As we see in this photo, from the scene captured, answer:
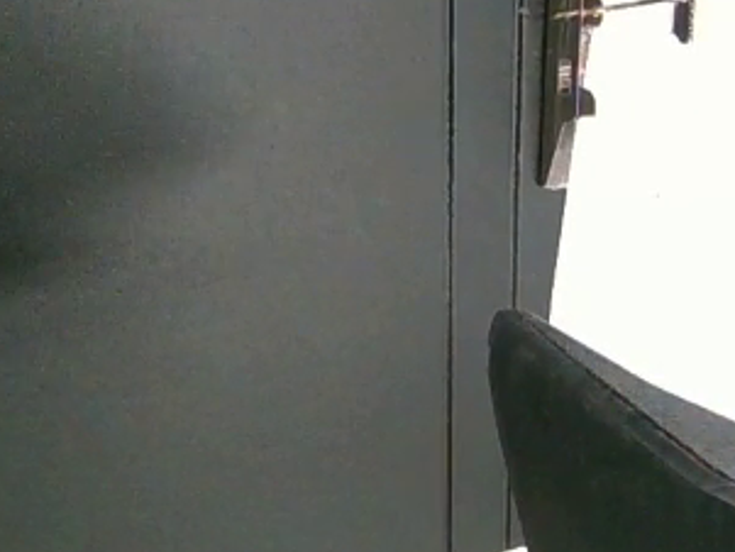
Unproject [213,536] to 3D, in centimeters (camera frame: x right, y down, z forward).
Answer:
(-3.5, 5.8, 21.7)

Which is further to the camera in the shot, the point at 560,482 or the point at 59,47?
the point at 59,47

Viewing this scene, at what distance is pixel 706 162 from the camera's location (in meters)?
0.263

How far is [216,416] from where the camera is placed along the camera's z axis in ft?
0.676

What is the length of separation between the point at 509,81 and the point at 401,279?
0.051 metres

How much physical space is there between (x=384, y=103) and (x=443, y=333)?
6.1 centimetres

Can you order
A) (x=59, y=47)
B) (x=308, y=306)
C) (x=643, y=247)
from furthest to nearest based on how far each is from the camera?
1. (x=643, y=247)
2. (x=308, y=306)
3. (x=59, y=47)

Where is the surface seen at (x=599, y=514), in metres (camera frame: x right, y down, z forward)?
(0.025, 0.026, 0.110)

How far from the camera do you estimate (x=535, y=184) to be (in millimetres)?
235

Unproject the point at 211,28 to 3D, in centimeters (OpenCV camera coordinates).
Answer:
(-2.9, -4.7, 17.6)

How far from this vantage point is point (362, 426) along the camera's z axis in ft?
0.755

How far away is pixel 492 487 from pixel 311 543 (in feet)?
0.179

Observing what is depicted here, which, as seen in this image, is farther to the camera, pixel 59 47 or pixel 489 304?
pixel 489 304

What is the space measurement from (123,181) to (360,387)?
0.259 ft

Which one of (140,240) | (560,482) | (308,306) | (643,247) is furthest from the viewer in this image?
(643,247)

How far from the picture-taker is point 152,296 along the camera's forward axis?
188 millimetres

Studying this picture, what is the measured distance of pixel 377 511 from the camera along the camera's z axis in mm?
242

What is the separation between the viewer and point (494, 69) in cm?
21.6

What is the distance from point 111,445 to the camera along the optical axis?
0.638ft

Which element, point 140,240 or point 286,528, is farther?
point 286,528

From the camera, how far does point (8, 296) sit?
6.76 inches

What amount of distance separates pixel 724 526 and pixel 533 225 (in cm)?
16.0

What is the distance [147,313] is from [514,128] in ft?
0.312
